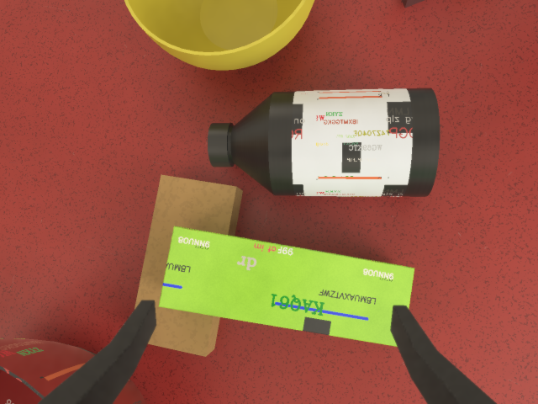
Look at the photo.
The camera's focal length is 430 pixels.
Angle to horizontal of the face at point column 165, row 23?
58 degrees.
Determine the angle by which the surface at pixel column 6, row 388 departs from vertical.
90 degrees.
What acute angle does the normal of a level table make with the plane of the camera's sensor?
80 degrees.
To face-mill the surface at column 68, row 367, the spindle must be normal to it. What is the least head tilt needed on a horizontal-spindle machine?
7 degrees.
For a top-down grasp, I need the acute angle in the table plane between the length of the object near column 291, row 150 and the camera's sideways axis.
1 degree.
